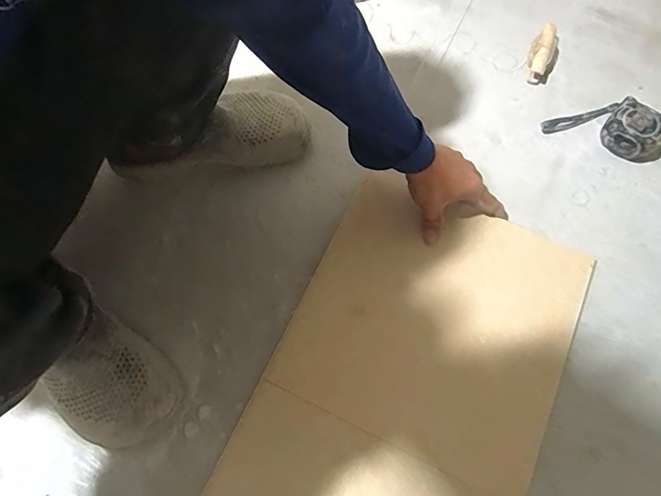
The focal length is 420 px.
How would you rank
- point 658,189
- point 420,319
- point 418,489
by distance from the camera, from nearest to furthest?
point 418,489
point 420,319
point 658,189

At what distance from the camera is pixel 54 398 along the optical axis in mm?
458

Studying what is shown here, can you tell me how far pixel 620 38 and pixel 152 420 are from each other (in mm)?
814

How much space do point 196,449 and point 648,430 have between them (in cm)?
48.9

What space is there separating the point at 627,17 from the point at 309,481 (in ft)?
2.588

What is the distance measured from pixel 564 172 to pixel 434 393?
341 mm

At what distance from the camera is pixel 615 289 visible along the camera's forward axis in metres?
0.495

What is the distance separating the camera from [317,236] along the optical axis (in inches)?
21.37

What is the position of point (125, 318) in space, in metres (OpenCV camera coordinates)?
(-0.249, 0.085, 0.512)

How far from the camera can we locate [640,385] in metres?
0.460

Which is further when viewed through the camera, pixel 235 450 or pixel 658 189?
pixel 658 189

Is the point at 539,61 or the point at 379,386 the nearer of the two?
the point at 379,386

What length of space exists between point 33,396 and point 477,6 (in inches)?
31.87

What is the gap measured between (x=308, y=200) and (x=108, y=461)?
38.1 centimetres

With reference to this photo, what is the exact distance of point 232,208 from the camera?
1.822ft

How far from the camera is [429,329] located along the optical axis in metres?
0.487

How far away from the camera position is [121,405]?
0.443 meters

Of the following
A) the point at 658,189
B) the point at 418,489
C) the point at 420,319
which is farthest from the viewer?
the point at 658,189

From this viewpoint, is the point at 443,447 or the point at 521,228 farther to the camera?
the point at 521,228

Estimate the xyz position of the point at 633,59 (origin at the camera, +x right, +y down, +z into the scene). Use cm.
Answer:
(44.1, -27.5, 60.4)

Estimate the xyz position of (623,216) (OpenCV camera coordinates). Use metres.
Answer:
(0.372, -0.040, 0.528)

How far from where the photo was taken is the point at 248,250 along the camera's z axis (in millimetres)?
542

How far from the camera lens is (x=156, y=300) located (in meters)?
0.523
